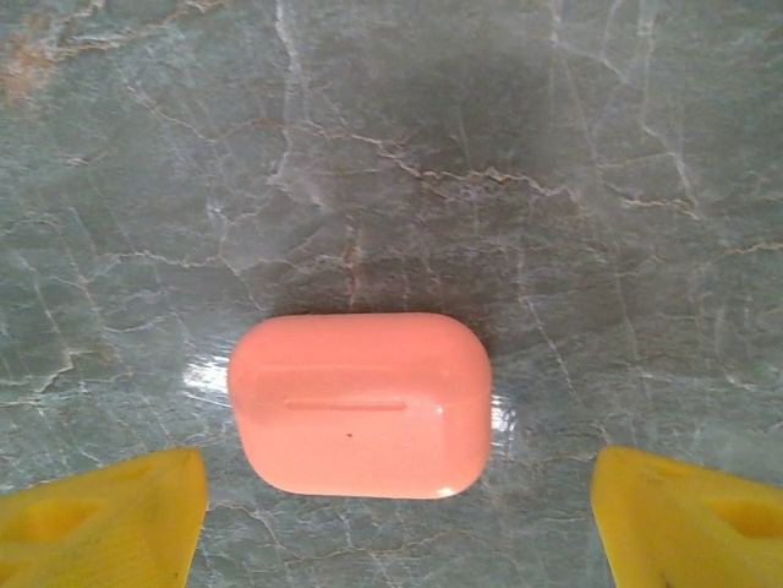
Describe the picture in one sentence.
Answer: A rounded coral-pink case lies on a grey-green veined stone surface, between the two yellow fingers of an open gripper.
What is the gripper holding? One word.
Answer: Nothing
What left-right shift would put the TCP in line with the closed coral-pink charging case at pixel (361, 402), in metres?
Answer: left by 0.008 metres
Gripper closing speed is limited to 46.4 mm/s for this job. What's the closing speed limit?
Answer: 46.4 mm/s
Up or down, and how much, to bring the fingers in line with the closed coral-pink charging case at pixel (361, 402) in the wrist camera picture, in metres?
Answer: up by 0.008 metres
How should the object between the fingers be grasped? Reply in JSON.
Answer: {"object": "coral-pink case", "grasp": "close the fingers on its left and right ends", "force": "gentle", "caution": "smooth, rounded surface may slip"}
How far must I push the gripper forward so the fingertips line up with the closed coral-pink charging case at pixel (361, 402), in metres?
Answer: 0.011 metres
